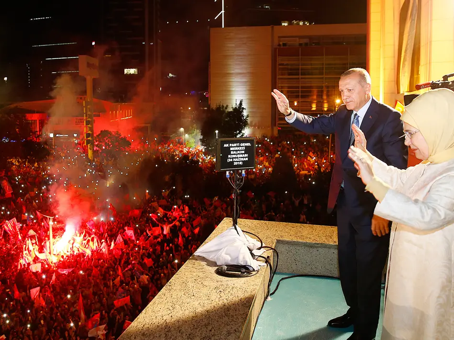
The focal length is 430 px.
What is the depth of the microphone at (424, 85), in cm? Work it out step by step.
Edges: (415, 87), (431, 83)
Physical size parallel to the image plane ~ 15.1 cm
Size in the image = sqrt((431 - 415)**2 + (87 - 83)**2) = 16 px
Distance from the camera = focal length * physical size / size in the image = 430 * 15.1 / 16 = 405.8 cm
